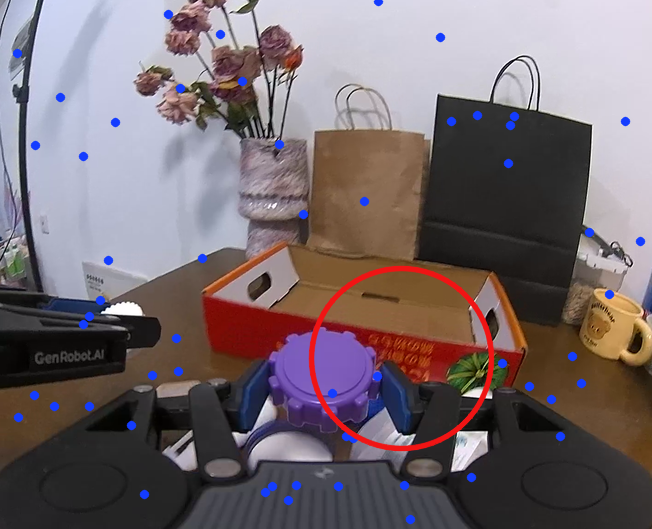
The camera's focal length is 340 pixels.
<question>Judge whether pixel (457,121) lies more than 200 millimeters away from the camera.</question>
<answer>Yes.</answer>
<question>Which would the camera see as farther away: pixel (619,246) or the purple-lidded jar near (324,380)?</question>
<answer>pixel (619,246)</answer>
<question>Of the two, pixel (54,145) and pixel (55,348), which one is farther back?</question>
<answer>pixel (54,145)</answer>
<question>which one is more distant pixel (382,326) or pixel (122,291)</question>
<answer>pixel (122,291)</answer>
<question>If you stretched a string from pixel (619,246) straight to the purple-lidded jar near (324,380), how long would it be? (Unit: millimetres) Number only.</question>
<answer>575</answer>
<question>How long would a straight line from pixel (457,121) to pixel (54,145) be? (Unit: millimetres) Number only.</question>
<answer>1458</answer>
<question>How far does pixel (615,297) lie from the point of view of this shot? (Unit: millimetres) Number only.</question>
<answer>409</answer>
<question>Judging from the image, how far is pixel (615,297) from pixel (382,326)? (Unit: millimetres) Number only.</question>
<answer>401</answer>
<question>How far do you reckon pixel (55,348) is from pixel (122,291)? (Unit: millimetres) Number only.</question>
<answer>1125</answer>
